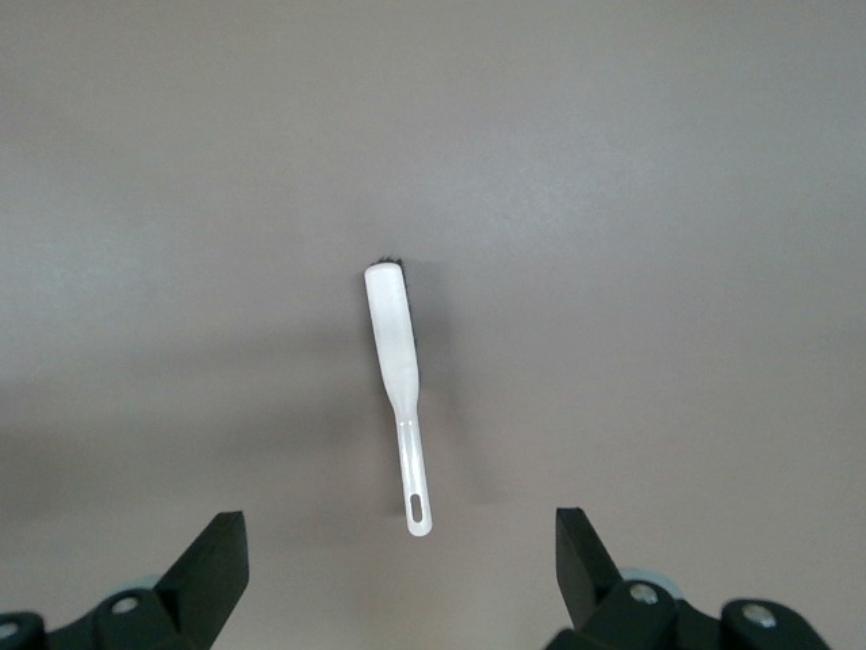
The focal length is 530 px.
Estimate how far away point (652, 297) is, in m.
0.568
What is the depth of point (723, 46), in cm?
53.1
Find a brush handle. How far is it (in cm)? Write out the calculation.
Pixel: (420, 522)
Edge pixels: (406, 415), (420, 535)
Size in the image = √((420 − 406)² + (535 − 415)²) = 121 px
Real size ≈ 12.0 cm
Depth = focal length × real size / size in the image = 530 × 12.0 / 121 = 52.6 cm
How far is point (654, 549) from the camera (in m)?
0.608
